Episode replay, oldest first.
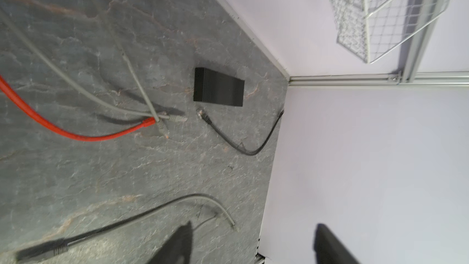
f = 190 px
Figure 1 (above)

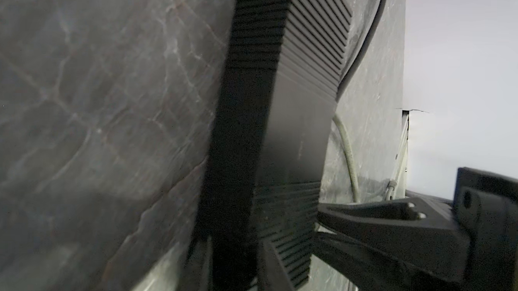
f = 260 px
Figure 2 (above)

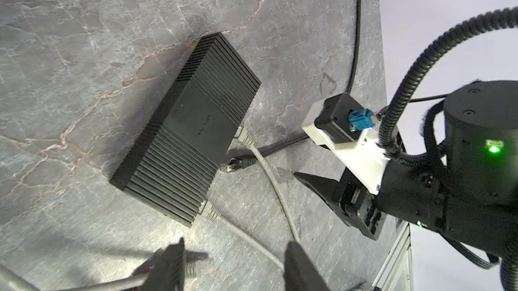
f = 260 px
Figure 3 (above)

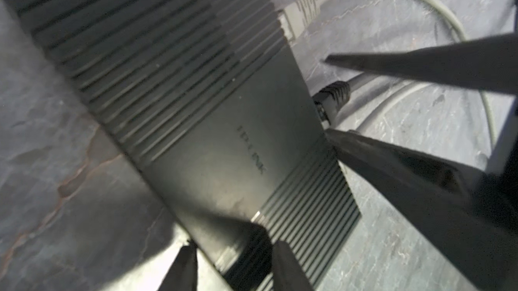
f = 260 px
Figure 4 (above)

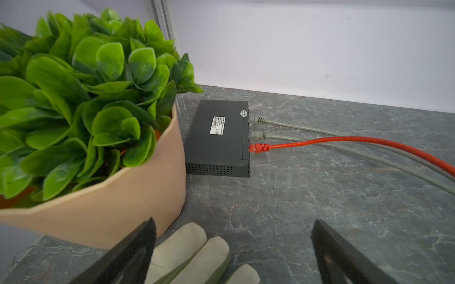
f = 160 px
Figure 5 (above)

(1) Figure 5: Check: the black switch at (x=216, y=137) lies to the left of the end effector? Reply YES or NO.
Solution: YES
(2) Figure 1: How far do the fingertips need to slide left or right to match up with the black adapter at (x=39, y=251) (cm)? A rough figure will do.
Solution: Left 27 cm
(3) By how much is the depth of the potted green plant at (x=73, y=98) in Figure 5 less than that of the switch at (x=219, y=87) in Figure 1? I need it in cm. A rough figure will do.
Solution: 33 cm
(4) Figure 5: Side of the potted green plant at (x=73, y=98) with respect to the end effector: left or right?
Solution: Left
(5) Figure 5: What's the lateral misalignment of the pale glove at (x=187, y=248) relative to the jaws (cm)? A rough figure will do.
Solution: Left 4 cm
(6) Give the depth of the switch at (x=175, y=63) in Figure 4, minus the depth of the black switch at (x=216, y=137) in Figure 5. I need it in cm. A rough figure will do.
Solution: -18 cm
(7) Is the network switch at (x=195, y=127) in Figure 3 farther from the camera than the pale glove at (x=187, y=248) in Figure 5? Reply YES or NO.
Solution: YES
